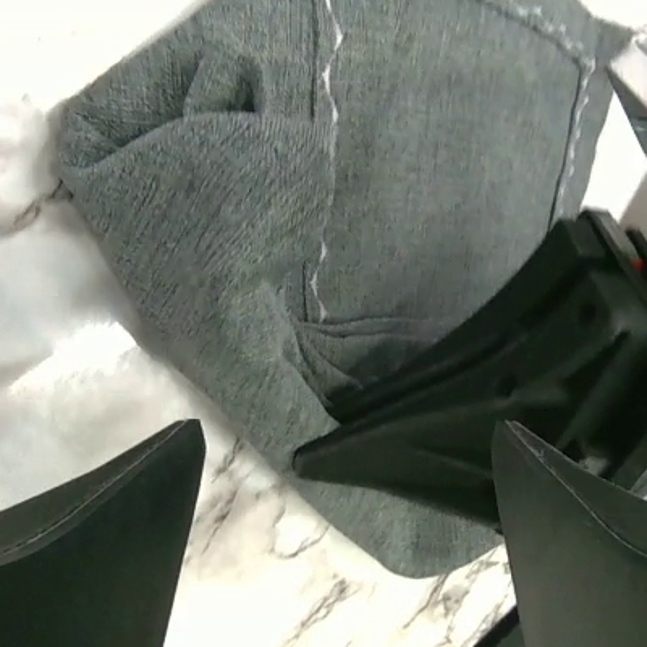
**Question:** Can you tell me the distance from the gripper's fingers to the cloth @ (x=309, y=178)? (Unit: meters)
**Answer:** The Euclidean distance from the gripper fingertips to the cloth @ (x=309, y=178) is 0.080 m.

